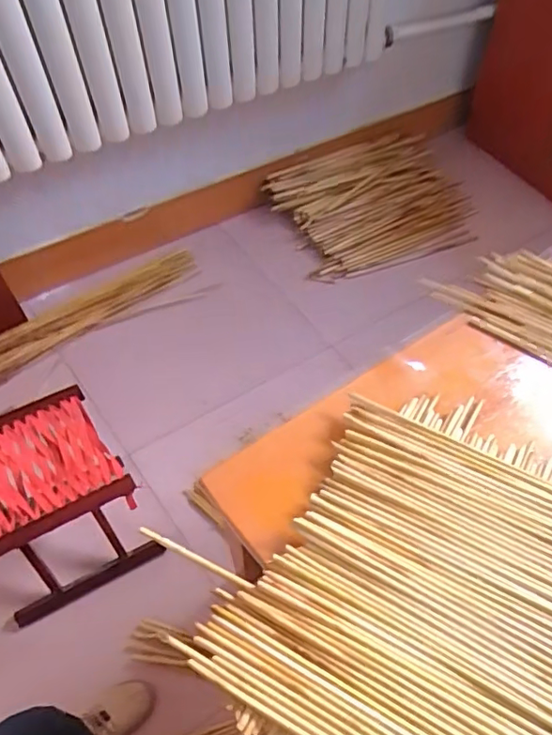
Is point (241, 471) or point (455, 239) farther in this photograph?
point (455, 239)

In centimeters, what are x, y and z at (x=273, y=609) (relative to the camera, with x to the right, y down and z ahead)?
(-0.3, 29.8, 63.3)

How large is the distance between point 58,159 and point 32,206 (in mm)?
144

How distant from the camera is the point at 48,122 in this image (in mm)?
1254

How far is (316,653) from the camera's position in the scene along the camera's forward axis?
0.600 meters

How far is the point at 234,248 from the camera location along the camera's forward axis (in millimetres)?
1674

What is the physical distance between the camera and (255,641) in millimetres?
610

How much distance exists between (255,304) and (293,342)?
16.9 centimetres

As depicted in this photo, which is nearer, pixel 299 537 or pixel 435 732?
pixel 435 732

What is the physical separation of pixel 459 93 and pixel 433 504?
5.089 ft

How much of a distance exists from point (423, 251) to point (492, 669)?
124.9cm

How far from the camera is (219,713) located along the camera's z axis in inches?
36.14

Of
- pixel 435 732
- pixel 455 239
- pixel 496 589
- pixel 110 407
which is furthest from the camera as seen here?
pixel 455 239

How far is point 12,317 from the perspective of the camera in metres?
1.435

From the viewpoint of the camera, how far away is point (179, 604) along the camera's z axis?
1.023 metres

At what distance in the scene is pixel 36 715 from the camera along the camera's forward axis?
808mm

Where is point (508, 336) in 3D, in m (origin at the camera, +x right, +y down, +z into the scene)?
(0.393, -0.048, 0.905)

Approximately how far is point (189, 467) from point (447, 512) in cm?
68.6

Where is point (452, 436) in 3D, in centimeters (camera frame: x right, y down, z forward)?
(26.5, 10.6, 78.5)

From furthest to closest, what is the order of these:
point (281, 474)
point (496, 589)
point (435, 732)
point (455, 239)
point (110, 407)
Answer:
point (455, 239)
point (110, 407)
point (281, 474)
point (496, 589)
point (435, 732)

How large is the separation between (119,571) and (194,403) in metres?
0.467

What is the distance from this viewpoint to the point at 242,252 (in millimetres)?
1678

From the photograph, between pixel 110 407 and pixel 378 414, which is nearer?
pixel 378 414
